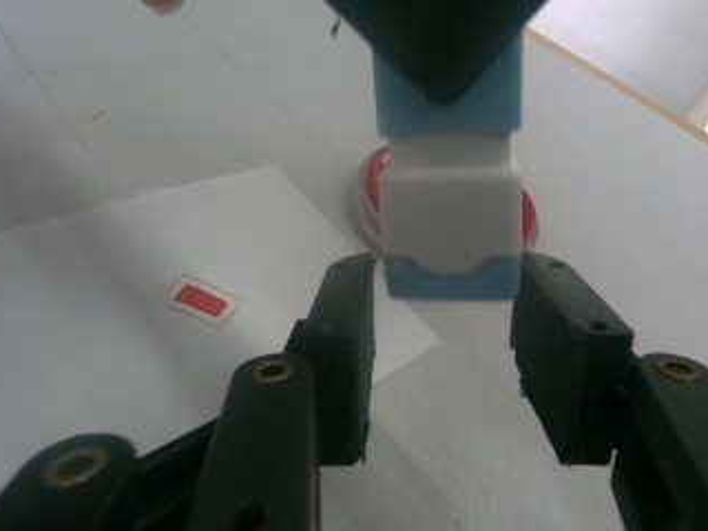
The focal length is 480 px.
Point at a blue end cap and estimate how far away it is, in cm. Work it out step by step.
Location: (490, 282)
Opposite edges: (388, 279), (518, 277)
Size in the image = √((518 − 388)² + (279 − 277)²) = 130 px
Real size ≈ 2.2 cm
Depth = focal length × real size ÷ size in the image = 480 × 2.2 ÷ 130 = 8.1 cm
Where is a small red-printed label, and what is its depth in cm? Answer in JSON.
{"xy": [193, 295], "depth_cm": 15.1}
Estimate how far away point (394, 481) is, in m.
0.128
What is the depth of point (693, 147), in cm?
35.9
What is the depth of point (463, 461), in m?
0.138
